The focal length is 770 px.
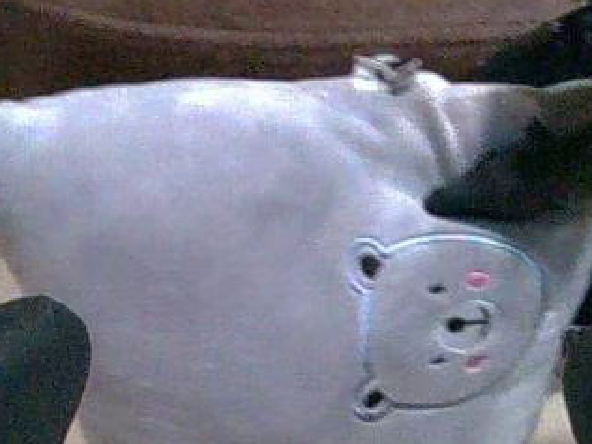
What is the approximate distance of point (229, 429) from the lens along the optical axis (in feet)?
1.08

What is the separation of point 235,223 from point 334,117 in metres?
0.06

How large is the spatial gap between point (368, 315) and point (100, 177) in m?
0.12

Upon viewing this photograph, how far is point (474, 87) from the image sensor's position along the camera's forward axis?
1.003ft

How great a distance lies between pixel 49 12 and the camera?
0.44 m

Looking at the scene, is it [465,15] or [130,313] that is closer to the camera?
[130,313]

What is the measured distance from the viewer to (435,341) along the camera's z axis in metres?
0.31

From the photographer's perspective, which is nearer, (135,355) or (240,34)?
(135,355)

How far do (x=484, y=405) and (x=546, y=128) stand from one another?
12.5cm

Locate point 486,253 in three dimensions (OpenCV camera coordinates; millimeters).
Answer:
(75, 13, 305)

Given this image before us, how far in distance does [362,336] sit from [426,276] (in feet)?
0.12

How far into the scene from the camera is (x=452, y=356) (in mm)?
317

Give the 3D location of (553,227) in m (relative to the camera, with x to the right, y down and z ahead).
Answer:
(0.102, 0.003, 0.308)

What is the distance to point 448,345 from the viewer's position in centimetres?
31.5

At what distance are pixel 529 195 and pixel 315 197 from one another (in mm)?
81

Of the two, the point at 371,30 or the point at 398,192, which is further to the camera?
the point at 371,30

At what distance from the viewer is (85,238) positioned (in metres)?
0.32

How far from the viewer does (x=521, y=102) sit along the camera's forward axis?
295mm

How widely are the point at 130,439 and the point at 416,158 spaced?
18.3 cm

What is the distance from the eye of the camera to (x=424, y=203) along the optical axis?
305mm

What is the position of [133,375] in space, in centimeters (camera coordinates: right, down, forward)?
(-7.1, 6.8, 32.9)
